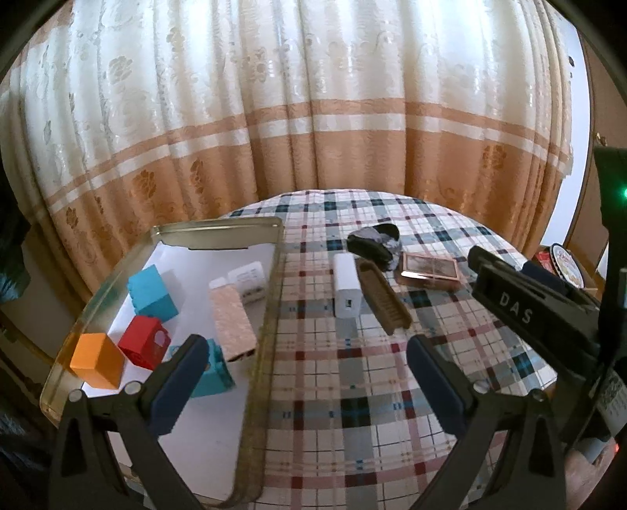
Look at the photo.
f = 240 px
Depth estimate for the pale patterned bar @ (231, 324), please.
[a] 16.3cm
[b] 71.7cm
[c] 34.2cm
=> a
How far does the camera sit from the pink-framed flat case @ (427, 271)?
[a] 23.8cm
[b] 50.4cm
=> a
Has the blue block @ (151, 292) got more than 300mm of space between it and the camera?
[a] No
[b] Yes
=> a
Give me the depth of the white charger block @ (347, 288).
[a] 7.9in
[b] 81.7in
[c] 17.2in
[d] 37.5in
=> a
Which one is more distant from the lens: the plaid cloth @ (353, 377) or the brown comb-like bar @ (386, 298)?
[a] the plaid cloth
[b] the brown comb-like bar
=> b
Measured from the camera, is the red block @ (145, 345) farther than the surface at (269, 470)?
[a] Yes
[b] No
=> a
